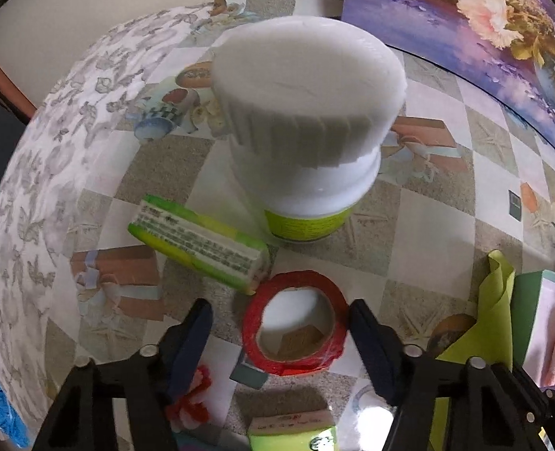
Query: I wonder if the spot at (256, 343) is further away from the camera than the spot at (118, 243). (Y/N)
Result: N
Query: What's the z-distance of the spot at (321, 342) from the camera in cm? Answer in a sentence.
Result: It's roughly 12.2 cm from the lens.
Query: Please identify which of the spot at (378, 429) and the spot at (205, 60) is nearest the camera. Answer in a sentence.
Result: The spot at (378, 429) is nearer the lens.
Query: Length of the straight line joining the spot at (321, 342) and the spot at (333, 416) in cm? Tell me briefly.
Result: Approximately 5.0 cm.
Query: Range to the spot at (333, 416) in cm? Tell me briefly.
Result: Approximately 10.7 cm.
